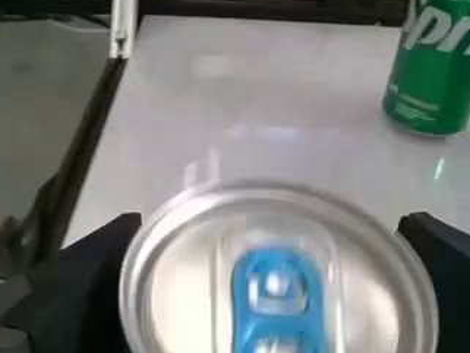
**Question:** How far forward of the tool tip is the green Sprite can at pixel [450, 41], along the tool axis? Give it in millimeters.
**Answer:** Around 218 mm to go.

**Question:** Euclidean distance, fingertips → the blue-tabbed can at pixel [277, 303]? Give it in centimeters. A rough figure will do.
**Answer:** About 3 cm straight-line.

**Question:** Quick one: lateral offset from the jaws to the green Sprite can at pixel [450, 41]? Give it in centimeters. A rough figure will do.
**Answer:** Close to 13 cm right.

